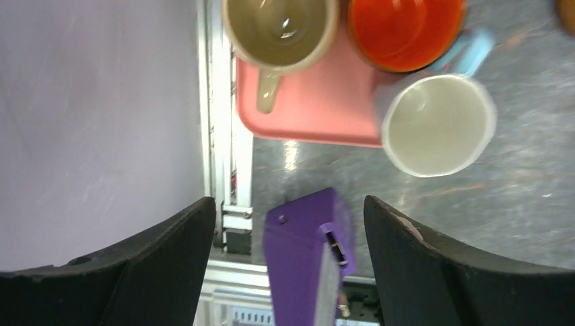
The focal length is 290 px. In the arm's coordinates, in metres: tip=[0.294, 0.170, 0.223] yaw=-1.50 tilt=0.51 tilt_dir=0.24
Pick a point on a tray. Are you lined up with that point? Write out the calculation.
Tray: at (322, 113)
Spot straight below the gripper: (307, 114)
Gap right in the image ≈ 0.017 m
Gap up in the image ≈ 0.000 m
Image right, in the arm's axes = (cos(yaw), sin(yaw)) = (cos(-1.50), sin(-1.50)) = (0.071, -0.997)
Image up, in the arm's axes = (-sin(yaw), cos(yaw)) = (0.997, 0.071)
Move = gap right × image right + gap up × image up = 0.017 × (0.071, -0.997) + 0.000 × (0.997, 0.071) = (0.001, -0.017) m
New position = tip + move = (0.294, 0.170) + (0.001, -0.017) = (0.295, 0.153) m
Distance to move = √(0.001² + (-0.017)²) = 0.017 m
Lined up (within 0.02 m)? 0.017 < 0.02, so yes
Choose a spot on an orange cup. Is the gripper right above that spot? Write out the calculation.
Orange cup: at (404, 30)
Spot straight below the gripper: (307, 114)
Gap right in the image ≈ 0.098 m
Gap up in the image ≈ 0.087 m
Image right, in the arm's axes = (cos(yaw), sin(yaw)) = (cos(-1.50), sin(-1.50)) = (0.071, -0.997)
Image up, in the arm's axes = (-sin(yaw), cos(yaw)) = (0.997, 0.071)
Move = gap right × image right + gap up × image up = 0.098 × (0.071, -0.997) + 0.087 × (0.997, 0.071) = (0.094, -0.092) m
New position = tip + move = (0.294, 0.170) + (0.094, -0.092) = (0.388, 0.078) m
Distance to move = √(0.094² + (-0.092)²) = 0.132 m
Lined up (within 0.02 m)? 0.132 ≥ 0.02, so no
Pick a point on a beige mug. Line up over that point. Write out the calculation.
Beige mug: at (280, 30)
Spot straight below the gripper: (307, 114)
Gap right in the image ≈ -0.029 m
Gap up in the image ≈ 0.088 m
Image right, in the arm's axes = (cos(yaw), sin(yaw)) = (cos(-1.50), sin(-1.50)) = (0.071, -0.997)
Image up, in the arm's axes = (-sin(yaw), cos(yaw)) = (0.997, 0.071)
Move = gap right × image right + gap up × image up = -0.029 × (0.071, -0.997) + 0.088 × (0.997, 0.071) = (0.086, 0.035) m
New position = tip + move = (0.294, 0.170) + (0.086, 0.035) = (0.380, 0.205) m
Distance to move = √(0.086² + 0.035²) = 0.093 m
Already lined up (within 0.02 m)? 0.093 ≥ 0.02, so no
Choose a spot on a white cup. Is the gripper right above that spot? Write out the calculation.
White cup: at (436, 109)
Spot straight below the gripper: (307, 114)
Gap right in the image ≈ 0.115 m
Gap up in the image ≈ 0.022 m
Image right, in the arm's axes = (cos(yaw), sin(yaw)) = (cos(-1.50), sin(-1.50)) = (0.071, -0.997)
Image up, in the arm's axes = (-sin(yaw), cos(yaw)) = (0.997, 0.071)
Move = gap right × image right + gap up × image up = 0.115 × (0.071, -0.997) + 0.022 × (0.997, 0.071) = (0.030, -0.113) m
New position = tip + move = (0.294, 0.170) + (0.030, -0.113) = (0.324, 0.057) m
Distance to move = √(0.030² + (-0.113)²) = 0.117 m
Lined up (within 0.02 m)? 0.117 ≥ 0.02, so no
